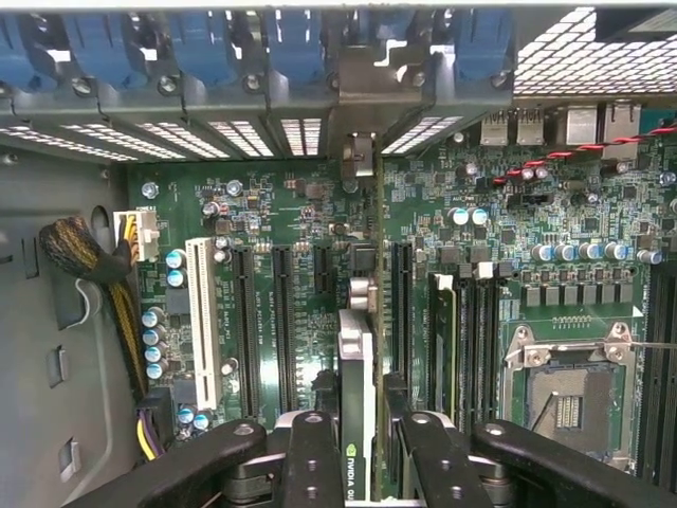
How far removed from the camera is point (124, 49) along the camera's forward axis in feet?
0.29

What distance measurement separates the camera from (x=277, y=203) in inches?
8.38

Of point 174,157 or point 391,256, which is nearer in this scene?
point 174,157

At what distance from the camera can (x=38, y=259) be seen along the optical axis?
0.489 ft

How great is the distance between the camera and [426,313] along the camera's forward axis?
0.732 ft

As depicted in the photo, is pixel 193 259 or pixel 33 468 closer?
pixel 33 468

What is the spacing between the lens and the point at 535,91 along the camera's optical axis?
168mm

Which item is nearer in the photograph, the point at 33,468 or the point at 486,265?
the point at 33,468

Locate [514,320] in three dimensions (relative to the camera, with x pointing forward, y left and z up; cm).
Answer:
(22.6, -9.7, -3.3)

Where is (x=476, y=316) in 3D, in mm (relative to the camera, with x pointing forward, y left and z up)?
(223, -74, -31)

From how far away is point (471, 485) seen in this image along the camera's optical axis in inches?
3.05

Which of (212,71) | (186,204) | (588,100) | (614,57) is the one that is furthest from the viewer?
(186,204)

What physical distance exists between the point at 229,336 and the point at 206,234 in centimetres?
5.4

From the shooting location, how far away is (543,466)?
0.285 feet

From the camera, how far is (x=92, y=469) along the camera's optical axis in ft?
0.59

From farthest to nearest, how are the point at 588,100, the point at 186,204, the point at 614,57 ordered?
1. the point at 186,204
2. the point at 588,100
3. the point at 614,57

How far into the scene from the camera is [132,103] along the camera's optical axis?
101 mm

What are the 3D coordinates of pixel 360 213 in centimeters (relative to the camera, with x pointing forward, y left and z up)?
(21.5, -1.2, 2.4)

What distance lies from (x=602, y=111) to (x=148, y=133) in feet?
0.63

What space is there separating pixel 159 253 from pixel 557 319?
0.706 ft

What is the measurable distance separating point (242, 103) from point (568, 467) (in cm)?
11.0

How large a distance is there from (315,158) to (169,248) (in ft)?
0.29

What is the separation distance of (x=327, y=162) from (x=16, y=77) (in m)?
0.14
